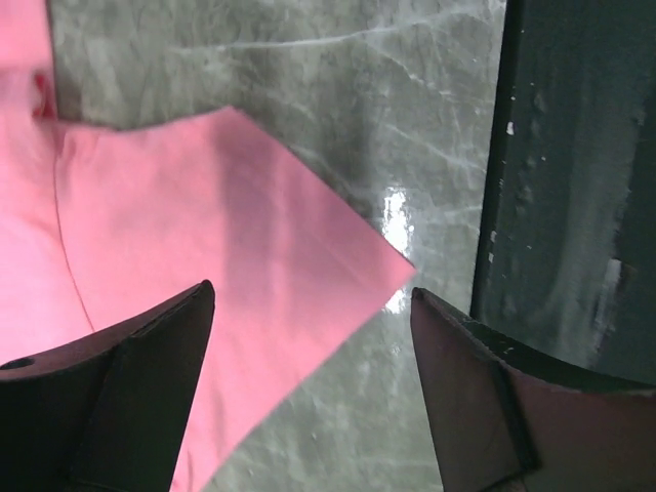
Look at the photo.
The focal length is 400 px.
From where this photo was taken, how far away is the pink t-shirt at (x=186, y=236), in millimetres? Around 197 millimetres.
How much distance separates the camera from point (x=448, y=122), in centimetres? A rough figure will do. Around 19 centimetres.
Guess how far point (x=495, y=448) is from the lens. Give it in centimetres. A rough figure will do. Around 7 centimetres.
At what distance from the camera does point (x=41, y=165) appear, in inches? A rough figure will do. Around 7 inches.
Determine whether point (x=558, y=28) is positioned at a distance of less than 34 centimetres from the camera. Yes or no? Yes.
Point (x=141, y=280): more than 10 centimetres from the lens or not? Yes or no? Yes.
